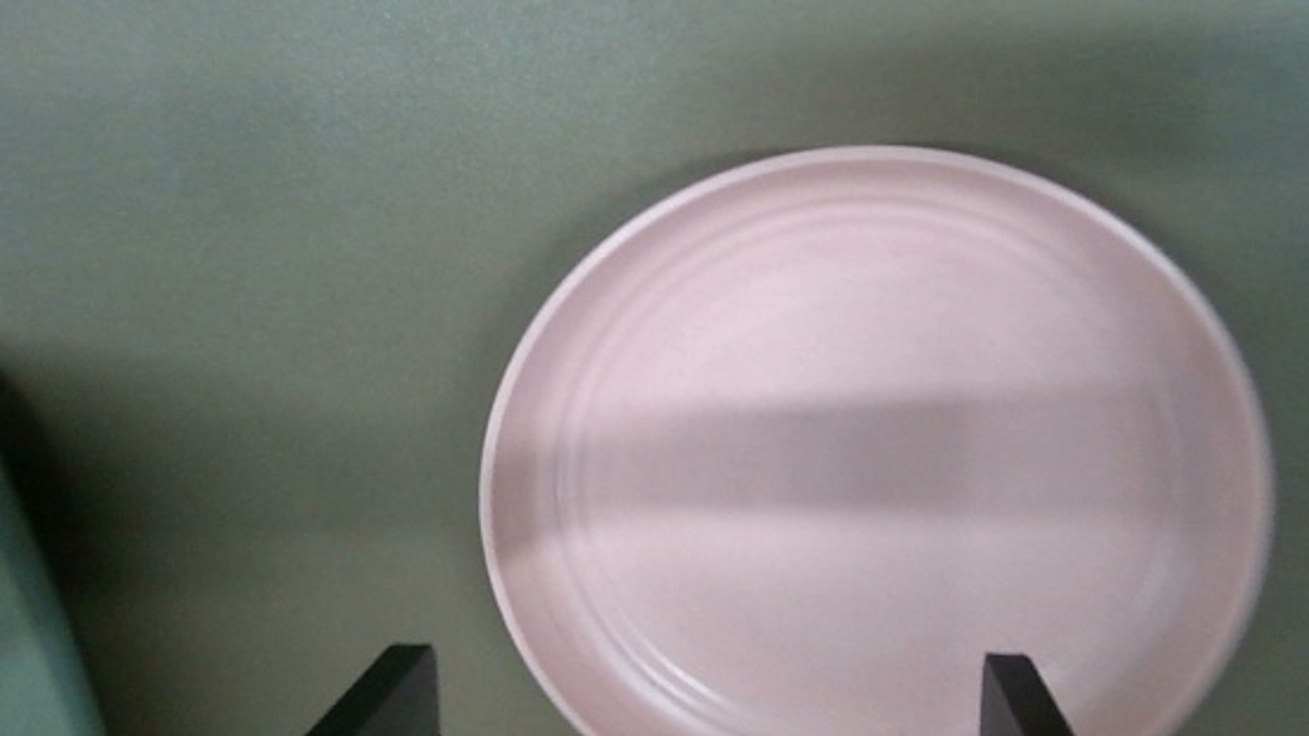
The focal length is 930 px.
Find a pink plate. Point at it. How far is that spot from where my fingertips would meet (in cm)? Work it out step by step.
Where the fingertips would meet: at (711, 702), depth ≈ 16.4 cm
Pink plate: at (869, 420), depth ≈ 25.0 cm
Forward = object depth − fingertip depth = 25.0 − 16.4 = 8.6 cm
Right of the fingertips ≈ 3.8 cm
Down from the fingertips ≈ -4.4 cm
Straight-line distance = √(forward² + right² + down²) = √(8.6² + 3.8² + (-4.4)²) = 10.4 cm
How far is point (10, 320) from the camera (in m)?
0.25
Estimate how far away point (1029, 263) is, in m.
0.23
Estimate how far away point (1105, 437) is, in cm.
24.8
